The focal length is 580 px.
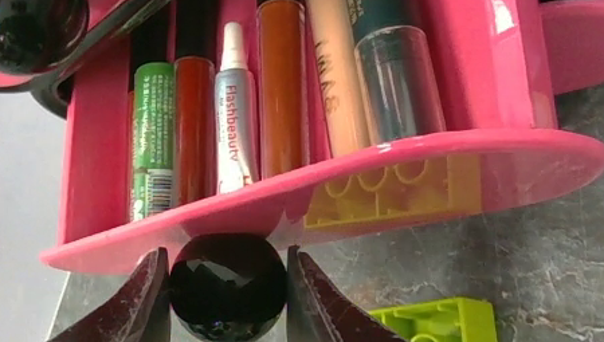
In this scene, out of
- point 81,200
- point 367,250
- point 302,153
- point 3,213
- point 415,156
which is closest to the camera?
point 415,156

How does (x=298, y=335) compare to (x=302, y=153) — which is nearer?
(x=298, y=335)

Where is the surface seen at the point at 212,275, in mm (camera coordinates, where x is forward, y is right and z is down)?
(127, -20, 23)

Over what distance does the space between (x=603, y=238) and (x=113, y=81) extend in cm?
17.5

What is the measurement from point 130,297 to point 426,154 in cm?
6.0

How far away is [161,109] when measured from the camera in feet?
0.625

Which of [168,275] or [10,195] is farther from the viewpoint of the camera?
[10,195]

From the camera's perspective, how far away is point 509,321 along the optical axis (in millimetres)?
188

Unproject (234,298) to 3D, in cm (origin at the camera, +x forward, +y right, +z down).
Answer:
(12.6, -1.5, 2.8)

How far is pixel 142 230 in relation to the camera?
0.463 feet

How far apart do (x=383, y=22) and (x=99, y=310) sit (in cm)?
8.4

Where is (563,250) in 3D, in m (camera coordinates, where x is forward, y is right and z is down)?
(0.183, 0.078, 0.024)

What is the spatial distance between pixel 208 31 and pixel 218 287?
92 mm

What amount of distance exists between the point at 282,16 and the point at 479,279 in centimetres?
10.8

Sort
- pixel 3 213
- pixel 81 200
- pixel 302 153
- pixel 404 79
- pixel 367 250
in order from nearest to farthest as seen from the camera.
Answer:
pixel 404 79, pixel 302 153, pixel 81 200, pixel 367 250, pixel 3 213

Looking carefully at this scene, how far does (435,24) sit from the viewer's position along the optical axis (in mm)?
135

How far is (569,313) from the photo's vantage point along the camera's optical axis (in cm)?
17.7

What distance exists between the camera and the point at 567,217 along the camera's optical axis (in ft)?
0.605

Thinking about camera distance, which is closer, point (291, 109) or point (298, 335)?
point (298, 335)

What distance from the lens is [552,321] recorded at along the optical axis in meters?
0.179

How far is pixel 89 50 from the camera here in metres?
0.166

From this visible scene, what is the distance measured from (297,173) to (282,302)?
0.035 meters

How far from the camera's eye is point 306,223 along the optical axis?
0.445ft
